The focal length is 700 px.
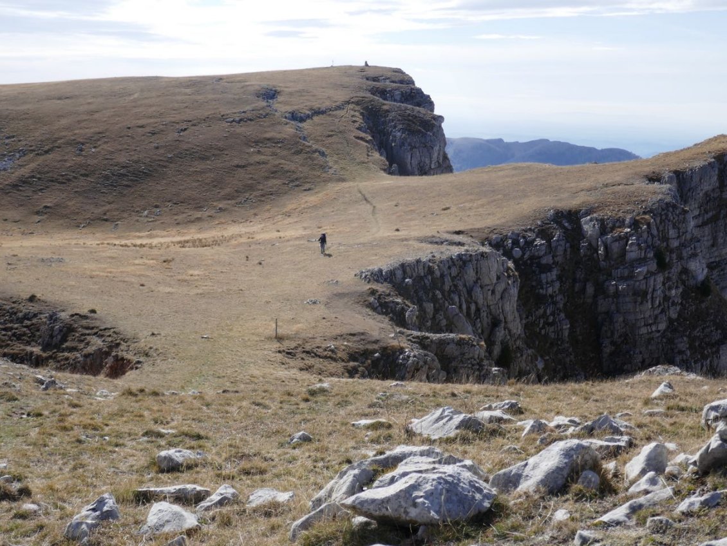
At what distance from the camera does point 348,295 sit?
36625 mm

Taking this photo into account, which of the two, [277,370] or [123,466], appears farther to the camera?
[277,370]

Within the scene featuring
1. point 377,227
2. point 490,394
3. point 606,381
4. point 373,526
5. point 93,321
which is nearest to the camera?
point 373,526

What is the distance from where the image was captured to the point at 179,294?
122 ft

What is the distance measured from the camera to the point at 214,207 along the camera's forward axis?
76.1m

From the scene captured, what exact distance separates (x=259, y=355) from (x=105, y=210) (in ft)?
176

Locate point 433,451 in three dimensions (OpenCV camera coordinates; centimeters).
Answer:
(107, 272, 1066)

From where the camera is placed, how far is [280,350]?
28139 mm

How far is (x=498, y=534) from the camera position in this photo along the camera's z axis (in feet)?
27.6

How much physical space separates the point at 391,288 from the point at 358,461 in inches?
1075

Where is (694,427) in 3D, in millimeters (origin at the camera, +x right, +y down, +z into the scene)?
(6088, 2831, 12839)

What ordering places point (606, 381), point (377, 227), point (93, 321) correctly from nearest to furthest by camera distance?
point (606, 381) < point (93, 321) < point (377, 227)

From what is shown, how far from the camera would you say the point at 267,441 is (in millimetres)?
14726

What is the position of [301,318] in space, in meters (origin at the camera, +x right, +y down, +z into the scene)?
(-2.92, 2.11, 32.59)

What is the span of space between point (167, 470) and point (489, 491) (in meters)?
6.48

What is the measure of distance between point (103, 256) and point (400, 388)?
32.8 m

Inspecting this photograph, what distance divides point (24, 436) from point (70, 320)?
1734cm

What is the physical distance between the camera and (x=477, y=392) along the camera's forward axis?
63.6 feet

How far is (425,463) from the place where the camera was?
390 inches

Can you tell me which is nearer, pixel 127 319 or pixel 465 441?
pixel 465 441

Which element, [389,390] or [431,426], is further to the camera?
[389,390]

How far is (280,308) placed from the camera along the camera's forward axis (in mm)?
34529

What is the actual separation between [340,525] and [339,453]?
4408 millimetres
